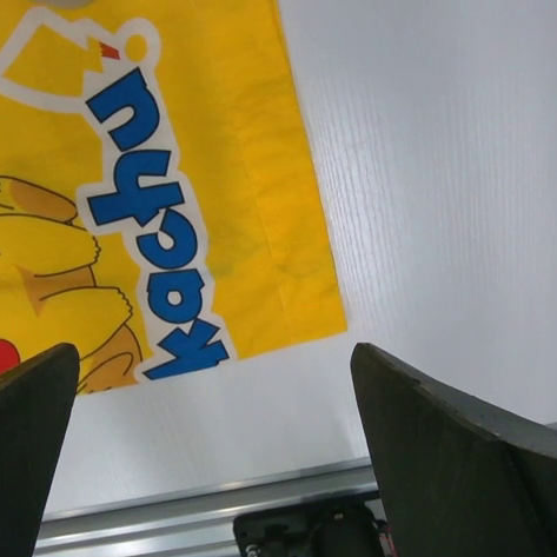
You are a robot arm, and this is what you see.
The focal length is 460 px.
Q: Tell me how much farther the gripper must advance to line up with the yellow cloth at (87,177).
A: approx. 19.1cm
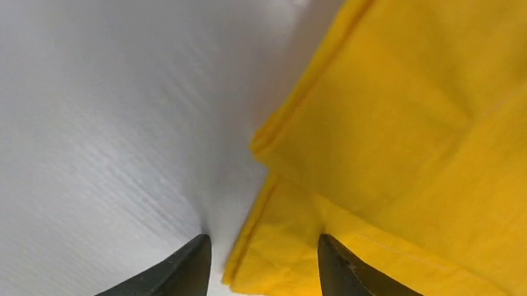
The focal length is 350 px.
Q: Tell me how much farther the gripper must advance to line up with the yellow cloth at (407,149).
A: approx. 1.6cm
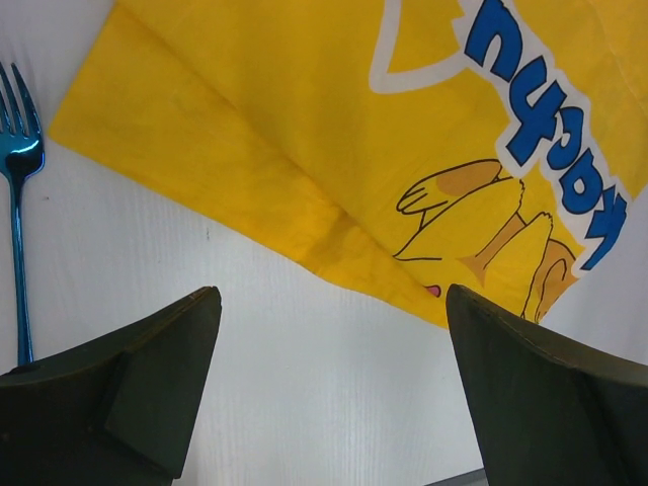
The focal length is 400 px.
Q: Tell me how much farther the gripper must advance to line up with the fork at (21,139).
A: approx. 8.6cm
